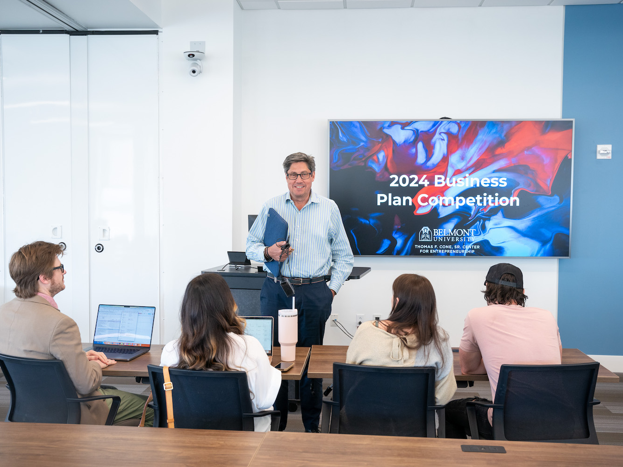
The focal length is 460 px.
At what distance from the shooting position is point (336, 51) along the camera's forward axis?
4261 mm

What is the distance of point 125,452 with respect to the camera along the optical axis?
1.22m

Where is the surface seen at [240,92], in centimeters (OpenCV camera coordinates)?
(-66, -132, 432)

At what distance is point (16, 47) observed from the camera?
4.11 m

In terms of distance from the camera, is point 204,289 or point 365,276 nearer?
point 204,289

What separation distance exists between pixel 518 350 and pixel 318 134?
2.87 m

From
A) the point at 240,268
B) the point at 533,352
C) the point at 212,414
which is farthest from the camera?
the point at 240,268

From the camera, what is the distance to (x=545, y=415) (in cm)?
182

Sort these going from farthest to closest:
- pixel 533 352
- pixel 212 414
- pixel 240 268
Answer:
1. pixel 240 268
2. pixel 533 352
3. pixel 212 414

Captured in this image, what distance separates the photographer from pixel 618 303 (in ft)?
13.6

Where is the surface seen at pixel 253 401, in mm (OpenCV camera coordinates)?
(-216, 622, 1705)

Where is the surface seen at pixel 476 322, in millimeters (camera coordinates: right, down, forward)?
(728, 394, 2035)

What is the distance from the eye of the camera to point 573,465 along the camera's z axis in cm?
115

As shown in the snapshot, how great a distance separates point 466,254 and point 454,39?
1.96 meters

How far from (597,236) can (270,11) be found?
3.63m

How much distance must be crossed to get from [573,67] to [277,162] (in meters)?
2.79

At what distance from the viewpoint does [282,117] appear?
14.2 ft

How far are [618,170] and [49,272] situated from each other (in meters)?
4.48

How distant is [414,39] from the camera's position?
4.20 metres

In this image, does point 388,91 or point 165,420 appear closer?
point 165,420

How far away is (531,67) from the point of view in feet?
13.6

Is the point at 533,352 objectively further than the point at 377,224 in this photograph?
No

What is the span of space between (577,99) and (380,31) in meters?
1.88
